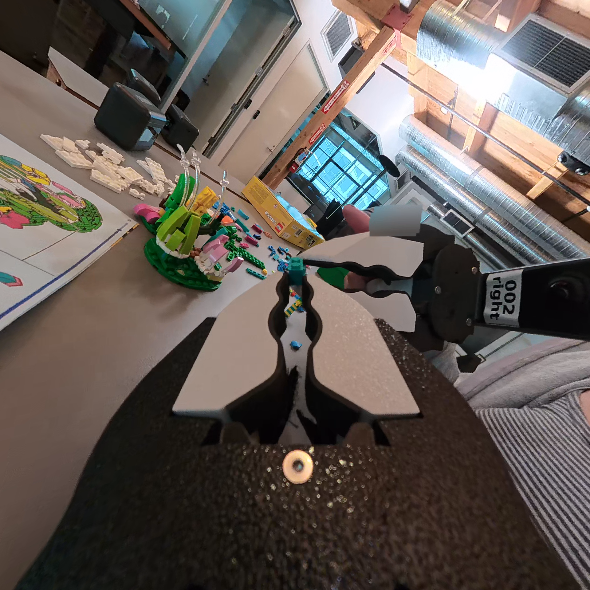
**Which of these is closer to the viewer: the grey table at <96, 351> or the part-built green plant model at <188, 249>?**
The grey table sits closer.

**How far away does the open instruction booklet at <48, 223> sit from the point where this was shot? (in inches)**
I'd estimate 6.3 inches.

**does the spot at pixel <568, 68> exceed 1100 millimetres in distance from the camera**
yes

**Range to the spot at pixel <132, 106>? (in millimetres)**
The depth is 301 millimetres.

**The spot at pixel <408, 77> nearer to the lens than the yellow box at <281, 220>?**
no

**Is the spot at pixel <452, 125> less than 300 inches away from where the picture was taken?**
yes

